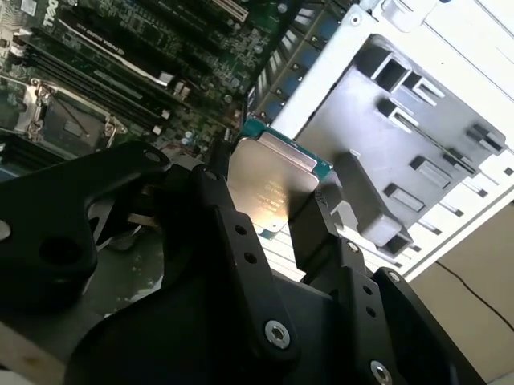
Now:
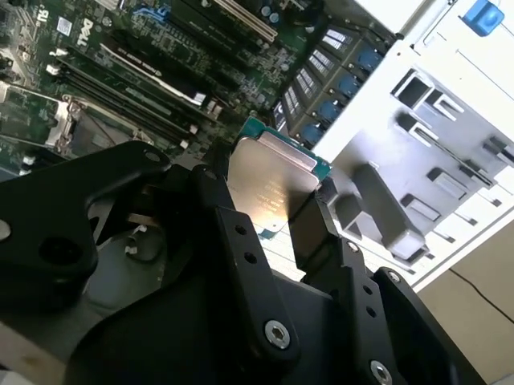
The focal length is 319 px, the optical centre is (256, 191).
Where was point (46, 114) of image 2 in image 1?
[15, 98]
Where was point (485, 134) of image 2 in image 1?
[468, 121]
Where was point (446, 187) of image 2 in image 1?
[430, 176]
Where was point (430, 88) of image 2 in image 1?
[407, 71]
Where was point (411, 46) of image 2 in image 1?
[368, 11]
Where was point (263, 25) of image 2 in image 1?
[234, 4]
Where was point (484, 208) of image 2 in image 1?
[470, 199]
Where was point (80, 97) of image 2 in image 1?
[49, 81]
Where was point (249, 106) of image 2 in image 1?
[223, 90]
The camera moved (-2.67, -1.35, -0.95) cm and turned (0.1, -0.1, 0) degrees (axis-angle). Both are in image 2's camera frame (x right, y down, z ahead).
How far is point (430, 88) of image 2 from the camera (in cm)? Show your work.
In image 1: (407, 71)
Lens distortion: small
With the camera's turn undone = (407, 71) rotated by (-0.1, 0.1, 0) degrees = (408, 72)
Shift in x = 408 − 430 = -22 px
Pixels from centre = 408 − 256 = 152 px
Depth = (focal length × move right − pixels from centre × move ahead) / shift = (319 × (-2.67) − 152 × (-0.95)) / (-22) = (-851.73 − (-144.4)) / (-22) = -707.33 / (-22) = 32.2 cm
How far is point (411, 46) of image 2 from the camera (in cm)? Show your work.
In image 1: (368, 11)
Lens distortion: small
With the camera's turn undone = (368, 11) rotated by (-0.1, 0.1, 0) degrees = (369, 12)
Shift in x = 369 − 411 = -42 px
Pixels from centre = 369 − 256 = 113 px
Depth = (focal length × move right − pixels from centre × move ahead) / shift = (319 × (-2.67) − 113 × (-0.95)) / (-42) = (-851.73 − (-107.35)) / (-42) = -744.38 / (-42) = 17.7 cm
